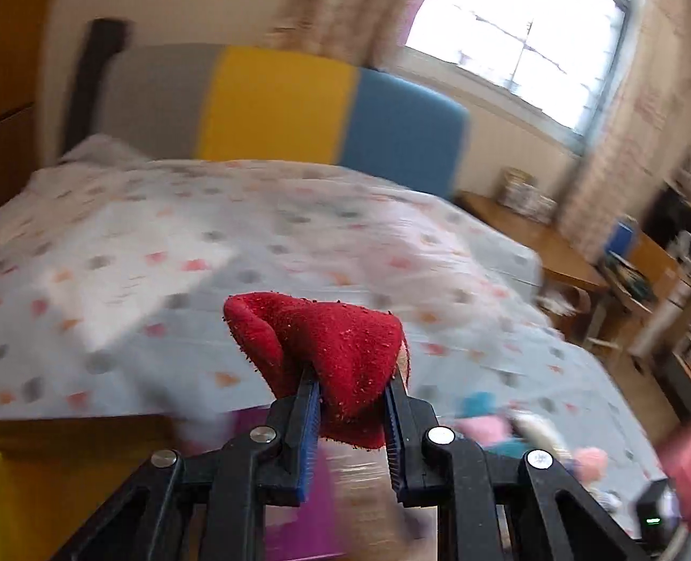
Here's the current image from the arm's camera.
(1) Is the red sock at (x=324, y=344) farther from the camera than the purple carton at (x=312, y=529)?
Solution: nope
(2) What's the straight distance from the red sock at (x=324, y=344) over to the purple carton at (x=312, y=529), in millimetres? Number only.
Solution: 114
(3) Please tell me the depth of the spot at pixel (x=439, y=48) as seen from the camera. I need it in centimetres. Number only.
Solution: 101.4
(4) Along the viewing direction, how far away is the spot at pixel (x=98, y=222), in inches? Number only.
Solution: 16.8
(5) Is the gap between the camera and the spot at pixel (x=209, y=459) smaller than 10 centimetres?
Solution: yep
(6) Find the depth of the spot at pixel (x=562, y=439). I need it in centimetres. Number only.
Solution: 39.3
